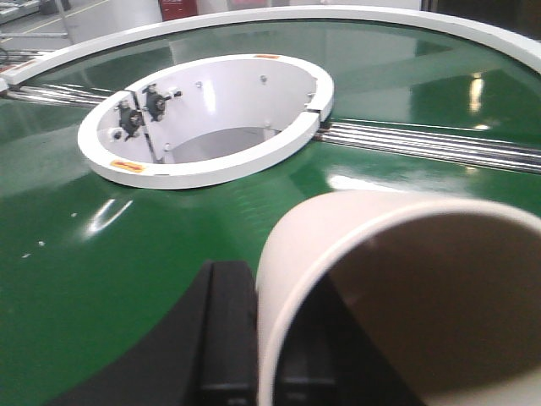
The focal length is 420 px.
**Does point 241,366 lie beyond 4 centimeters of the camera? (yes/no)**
yes

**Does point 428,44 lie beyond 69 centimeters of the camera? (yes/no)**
yes

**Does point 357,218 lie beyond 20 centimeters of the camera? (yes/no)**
no

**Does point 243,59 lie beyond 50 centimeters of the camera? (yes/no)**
yes

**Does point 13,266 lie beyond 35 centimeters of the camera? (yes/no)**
yes

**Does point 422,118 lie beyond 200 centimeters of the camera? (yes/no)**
no

